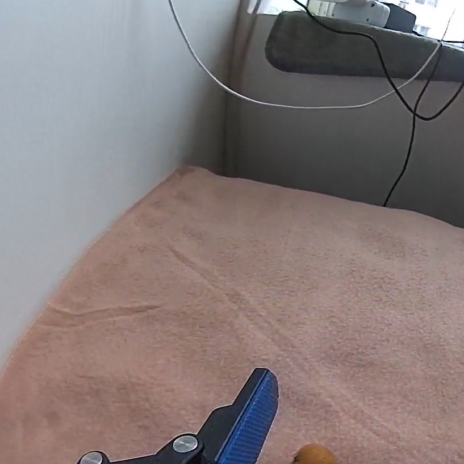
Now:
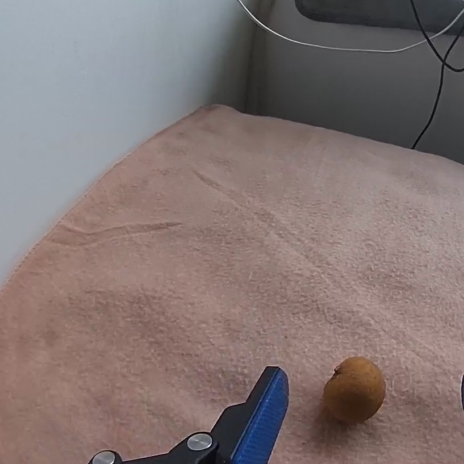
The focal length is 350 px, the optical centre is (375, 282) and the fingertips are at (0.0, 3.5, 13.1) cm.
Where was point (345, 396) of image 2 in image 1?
out of view
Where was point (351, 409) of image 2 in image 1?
out of view
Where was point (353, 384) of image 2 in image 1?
out of view
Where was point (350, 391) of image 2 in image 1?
out of view
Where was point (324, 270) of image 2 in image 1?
[288, 353]
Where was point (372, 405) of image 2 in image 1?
out of view
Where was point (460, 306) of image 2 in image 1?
[420, 380]
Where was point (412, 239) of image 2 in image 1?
[376, 312]
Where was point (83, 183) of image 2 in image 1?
[67, 262]
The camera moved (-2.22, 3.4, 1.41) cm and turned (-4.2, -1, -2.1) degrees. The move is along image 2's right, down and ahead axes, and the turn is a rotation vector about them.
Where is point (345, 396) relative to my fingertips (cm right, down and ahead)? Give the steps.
Match in image 1: out of view, so can't triangulate
Estimated depth ≈ 13.2 cm
Right of the camera ≈ -1.2 cm
Down from the camera ≈ 4.5 cm
From the fingertips = (right, down, depth) - fingertips = (-1.2, 4.5, 13.2) - (0.0, 3.5, 13.1) = (-1.2, 1.0, 0.1) cm
Would closing now pinch that exact spot? maybe
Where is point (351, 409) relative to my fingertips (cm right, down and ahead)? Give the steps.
Match in image 1: out of view, so can't triangulate
Estimated depth ≈ 13.2 cm
Right of the camera ≈ -1.0 cm
Down from the camera ≈ 5.0 cm
From the fingertips = (right, down, depth) - fingertips = (-1.0, 5.0, 13.2) - (0.0, 3.5, 13.1) = (-1.0, 1.5, 0.1) cm
Would closing now pinch that exact spot? maybe
